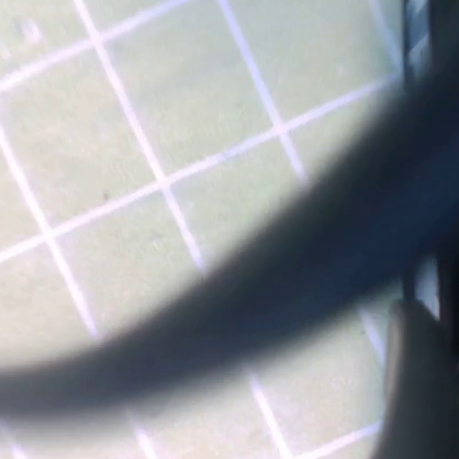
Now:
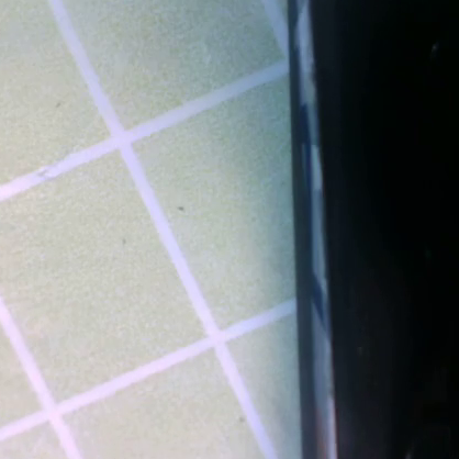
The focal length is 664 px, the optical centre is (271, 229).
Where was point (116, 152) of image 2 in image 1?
[277, 137]
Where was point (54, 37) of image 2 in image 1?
[237, 60]
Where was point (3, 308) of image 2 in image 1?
[196, 247]
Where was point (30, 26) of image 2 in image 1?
[221, 53]
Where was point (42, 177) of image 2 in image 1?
[225, 155]
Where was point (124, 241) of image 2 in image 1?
[280, 200]
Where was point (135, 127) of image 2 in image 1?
[290, 120]
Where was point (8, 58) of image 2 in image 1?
[206, 75]
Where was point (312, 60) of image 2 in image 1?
[416, 71]
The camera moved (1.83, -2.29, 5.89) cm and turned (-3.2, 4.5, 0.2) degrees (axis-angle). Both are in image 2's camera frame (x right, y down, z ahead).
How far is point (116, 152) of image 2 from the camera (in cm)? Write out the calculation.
Match in image 1: (277, 137)
Lens distortion: small
Without the rotation = (277, 137) rotated by (3.2, -4.5, -0.2) degrees = (224, 99)
Shift in x = 224 - 116 = 108 px
Pixels from centre = 224 - 271 = -47 px
Depth = (focal length * move right - pixels from centre * move ahead) / shift = (664 * 1.83 - (-47) * 5.89) / 108 = (1215.12 - (-276.83)) / 108 = 1491.95 / 108 = 13.8 cm
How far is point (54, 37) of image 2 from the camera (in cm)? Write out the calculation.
Match in image 1: (237, 60)
Lens distortion: small
Without the rotation = (237, 60) rotated by (3.2, -4.5, -0.2) degrees = (183, 19)
Shift in x = 183 - 54 = 129 px
Pixels from centre = 183 - 271 = -88 px
Depth = (focal length * move right - pixels from centre * move ahead) / shift = (664 * 1.83 - (-88) * 5.89) / 129 = (1215.12 - (-518.32)) / 129 = 1733.44 / 129 = 13.4 cm
